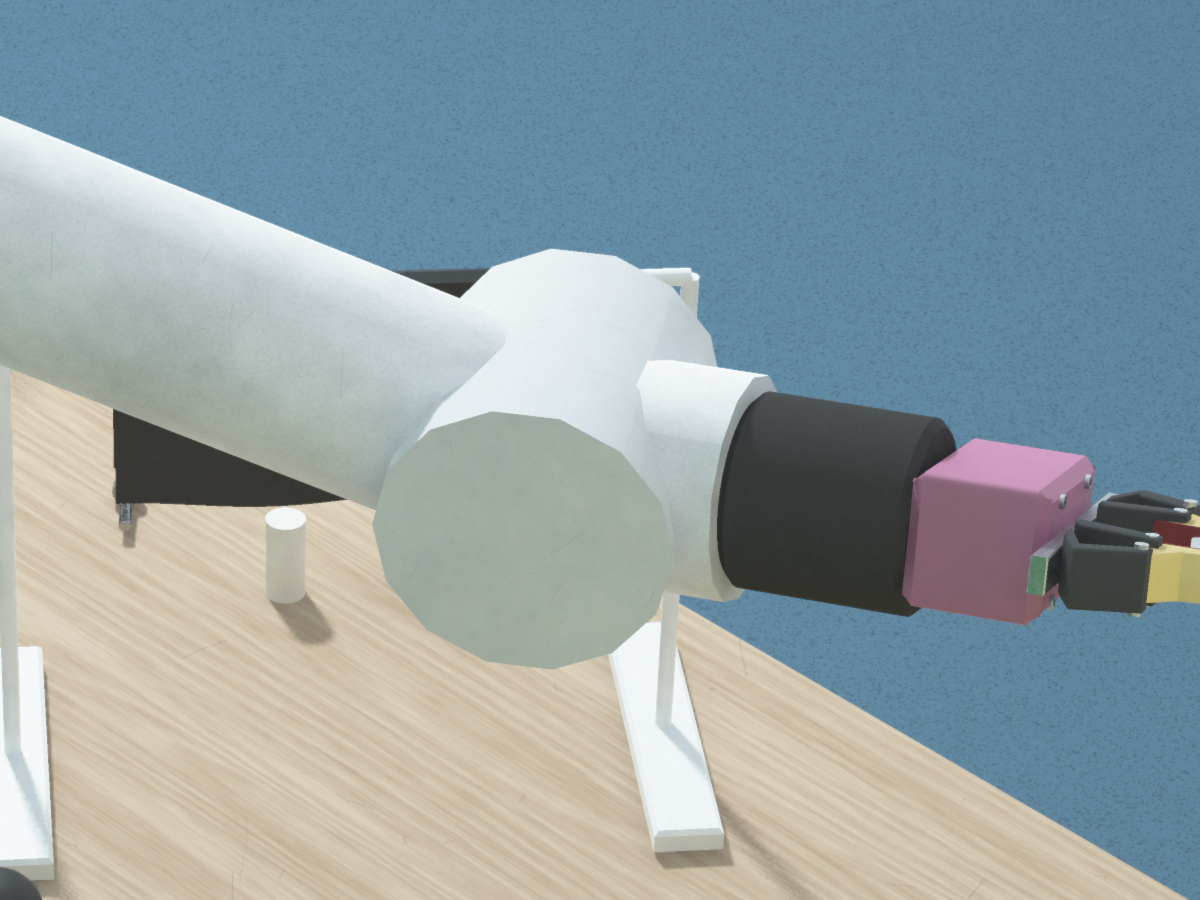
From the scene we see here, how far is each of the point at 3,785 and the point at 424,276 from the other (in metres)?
0.294

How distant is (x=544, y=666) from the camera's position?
157.8cm

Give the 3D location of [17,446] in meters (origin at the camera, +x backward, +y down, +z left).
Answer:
(-2.264, -0.002, 0.280)

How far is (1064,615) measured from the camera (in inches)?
129.58

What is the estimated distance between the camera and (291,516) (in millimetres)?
2147

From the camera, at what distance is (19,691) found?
201.7cm

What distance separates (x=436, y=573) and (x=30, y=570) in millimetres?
644

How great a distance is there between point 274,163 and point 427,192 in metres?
0.131

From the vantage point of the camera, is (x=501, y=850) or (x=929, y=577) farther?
(x=501, y=850)

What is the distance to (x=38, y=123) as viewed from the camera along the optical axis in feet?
12.586

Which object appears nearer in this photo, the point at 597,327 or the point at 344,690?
the point at 597,327

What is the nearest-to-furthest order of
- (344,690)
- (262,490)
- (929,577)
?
(929,577) → (262,490) → (344,690)

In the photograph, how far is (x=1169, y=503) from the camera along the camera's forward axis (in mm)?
1566

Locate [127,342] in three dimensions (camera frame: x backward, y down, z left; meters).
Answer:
(-1.540, -0.035, 0.155)

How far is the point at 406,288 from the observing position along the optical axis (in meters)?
1.572

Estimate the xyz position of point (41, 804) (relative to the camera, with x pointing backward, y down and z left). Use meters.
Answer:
(-2.002, 0.151, 0.238)

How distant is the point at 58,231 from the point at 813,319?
2.118 metres

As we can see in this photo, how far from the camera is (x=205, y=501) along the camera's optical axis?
196.7 centimetres

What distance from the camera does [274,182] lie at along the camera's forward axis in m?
3.770

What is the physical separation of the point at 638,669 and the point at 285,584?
0.172 metres

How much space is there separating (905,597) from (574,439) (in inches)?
4.71

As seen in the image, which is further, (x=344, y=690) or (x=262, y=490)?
(x=344, y=690)

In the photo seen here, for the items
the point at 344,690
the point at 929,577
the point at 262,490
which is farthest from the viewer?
the point at 344,690
